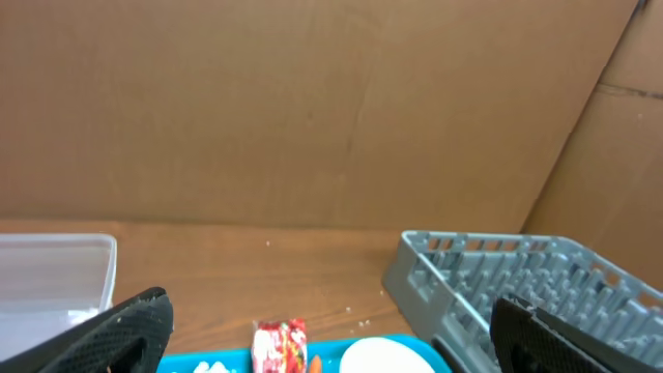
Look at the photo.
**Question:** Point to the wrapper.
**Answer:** [281, 344]

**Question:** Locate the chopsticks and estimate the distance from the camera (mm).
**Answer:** This photo doesn't show any chopsticks.

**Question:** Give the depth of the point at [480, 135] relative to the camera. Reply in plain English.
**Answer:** The range from the camera to the point at [480, 135] is 822mm.

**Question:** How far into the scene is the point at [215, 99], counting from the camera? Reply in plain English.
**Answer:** The camera is separated from the point at [215, 99] by 583mm.

